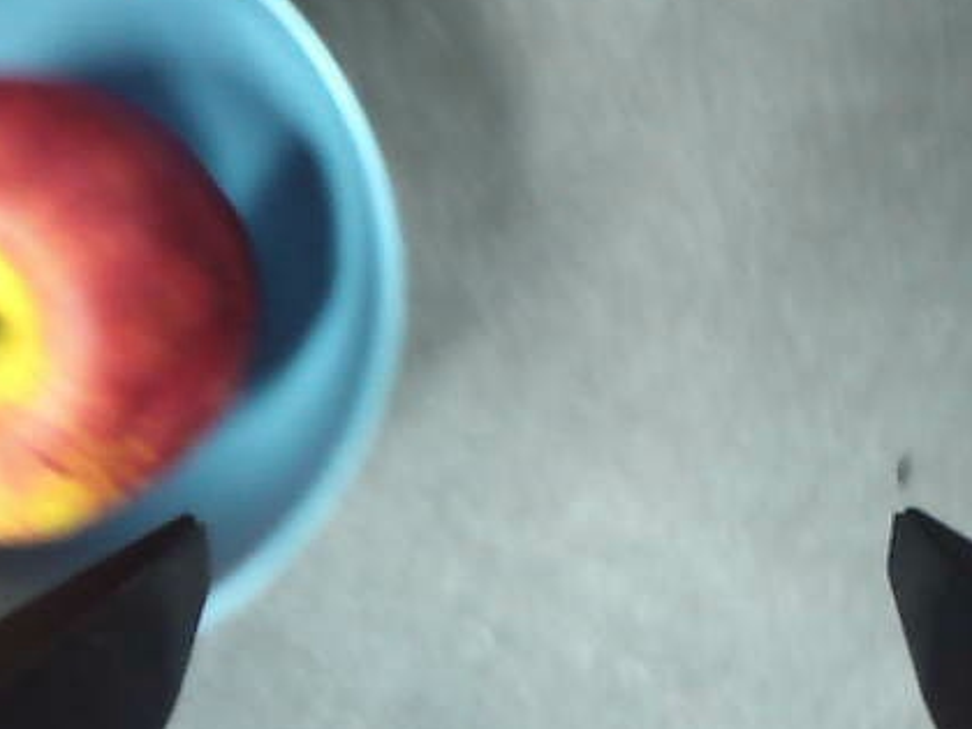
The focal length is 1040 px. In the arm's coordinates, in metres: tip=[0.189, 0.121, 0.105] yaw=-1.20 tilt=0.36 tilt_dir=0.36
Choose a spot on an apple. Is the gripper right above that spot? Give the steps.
Apple: pixel (31, 292)
Spot straight below the gripper: (549, 435)
Offset right in the picture ≈ -0.070 m
Offset up in the picture ≈ 0.029 m
Picture right, in the arm's axes = (cos(yaw), sin(yaw)) = (cos(-1.20), sin(-1.20)) = (0.362, -0.932)
Picture up, in the arm's axes = (-sin(yaw), cos(yaw)) = (0.932, 0.362)
Move = offset right × picture right + offset up × picture up = -0.070 × (0.362, -0.932) + 0.029 × (0.932, 0.362) = (0.002, 0.076) m
Target = tip + move = (0.189, 0.121) + (0.002, 0.076) = (0.191, 0.197) m
Distance to move = √(0.002² + 0.076²) = 0.076 m
Lined up (within 0.02 m)? 0.076 ≥ 0.02, so no
